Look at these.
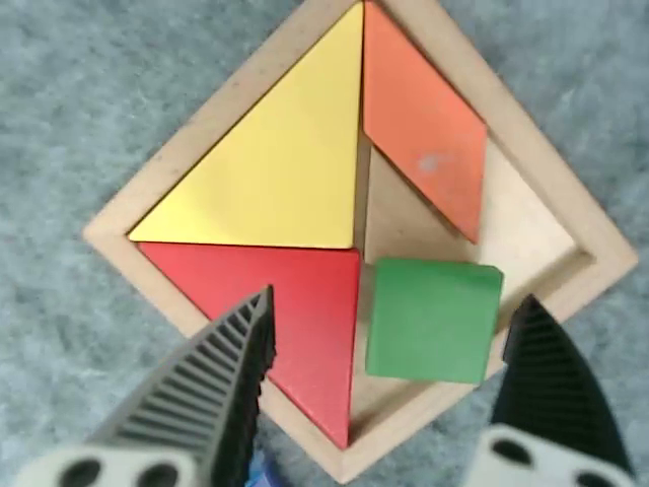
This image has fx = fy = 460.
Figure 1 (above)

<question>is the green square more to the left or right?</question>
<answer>right</answer>
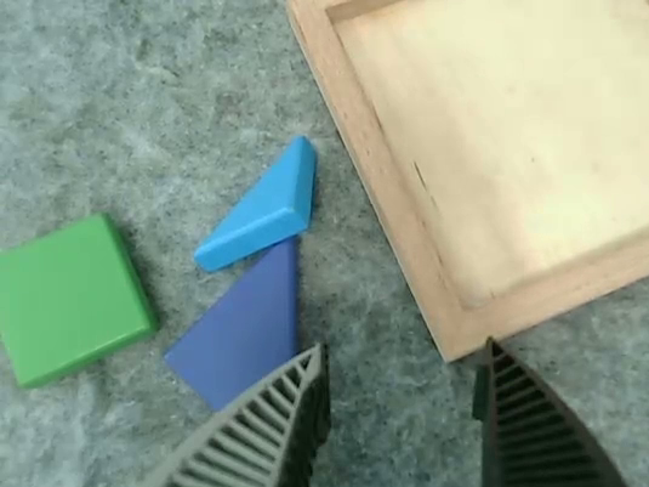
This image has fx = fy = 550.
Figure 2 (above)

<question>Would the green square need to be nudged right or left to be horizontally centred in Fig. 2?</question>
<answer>right</answer>
